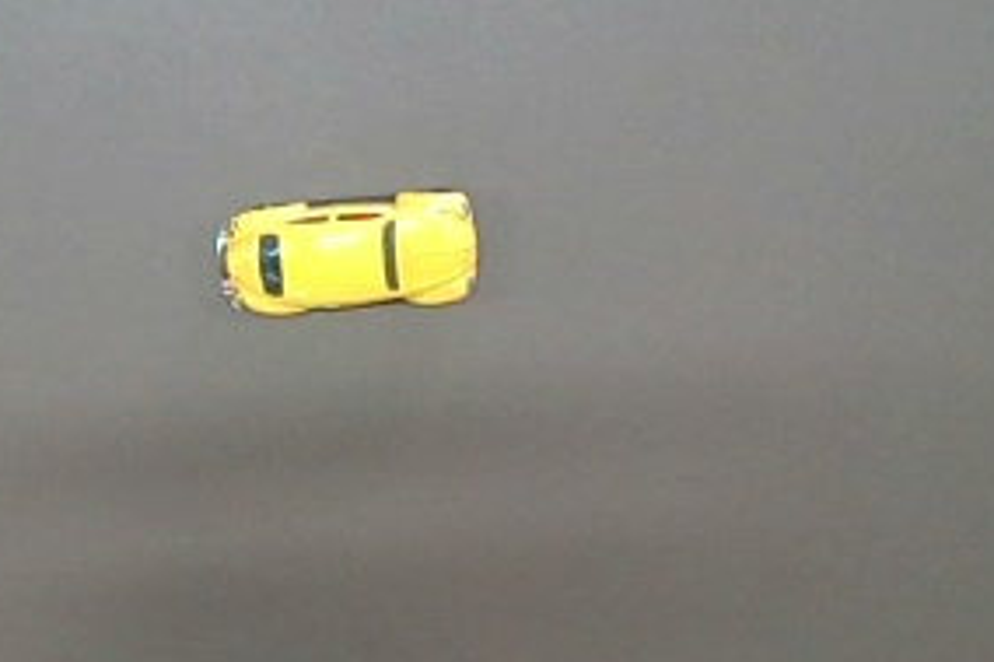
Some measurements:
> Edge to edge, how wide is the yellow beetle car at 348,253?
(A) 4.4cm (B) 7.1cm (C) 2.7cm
A
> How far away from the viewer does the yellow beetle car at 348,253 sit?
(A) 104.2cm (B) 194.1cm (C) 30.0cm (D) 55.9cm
D
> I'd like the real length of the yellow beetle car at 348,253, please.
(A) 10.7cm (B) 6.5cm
A
